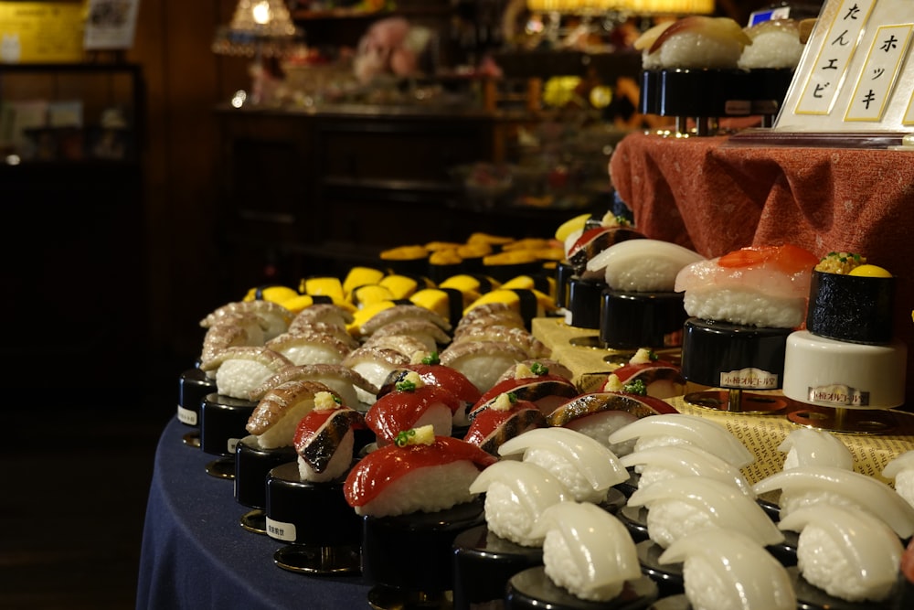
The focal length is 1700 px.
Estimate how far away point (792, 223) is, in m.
0.964
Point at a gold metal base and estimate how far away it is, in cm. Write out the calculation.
Pixel: (845, 420)
Endpoints: (787, 415), (898, 423)
Apparent size = sqrt((898 - 787)^2 + (423 - 415)^2) = 111 px
Real size: about 5.9 cm
Distance from the camera = focal length * real size / apparent size = 1700 * 5.9 / 111 = 90.4 cm
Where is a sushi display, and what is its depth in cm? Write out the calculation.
Pixel: (845, 345)
Endpoints: (838, 429), (855, 253)
Apparent size = sqrt((855 - 838)^2 + (429 - 253)^2) = 177 px
Real size: about 8.8 cm
Distance from the camera = focal length * real size / apparent size = 1700 * 8.8 / 177 = 84.5 cm
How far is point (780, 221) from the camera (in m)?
0.967
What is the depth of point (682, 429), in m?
0.819
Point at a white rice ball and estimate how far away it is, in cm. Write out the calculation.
Pixel: (424, 490)
Endpoints: (356, 511), (478, 474)
Apparent size = sqrt((478 - 356)^2 + (511 - 474)^2) = 127 px
Real size: about 6.0 cm
Distance from the camera = focal length * real size / apparent size = 1700 * 6.0 / 127 = 80.3 cm
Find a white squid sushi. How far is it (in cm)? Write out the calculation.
Pixel: (701, 509)
Endpoints: (628, 500), (783, 535)
Apparent size = sqrt((783 - 628)^2 + (535 - 500)^2) = 159 px
Real size: about 6.9 cm
Distance from the camera = focal length * real size / apparent size = 1700 * 6.9 / 159 = 73.8 cm
